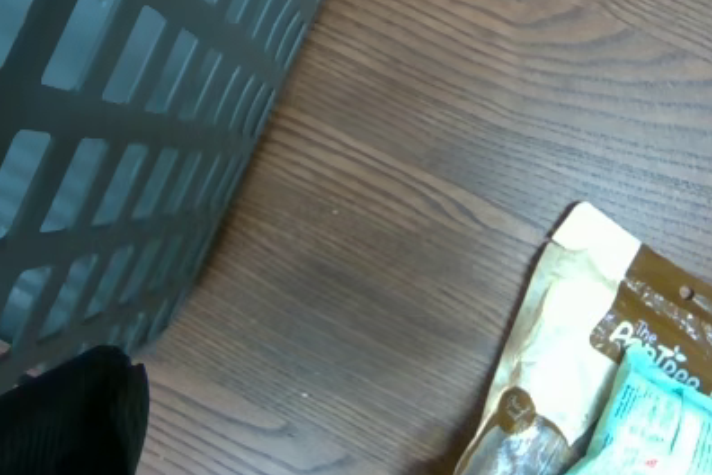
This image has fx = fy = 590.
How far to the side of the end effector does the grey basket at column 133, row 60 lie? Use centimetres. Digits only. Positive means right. -7.9
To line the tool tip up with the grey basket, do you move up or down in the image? up
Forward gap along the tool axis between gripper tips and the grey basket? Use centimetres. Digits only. 8.9
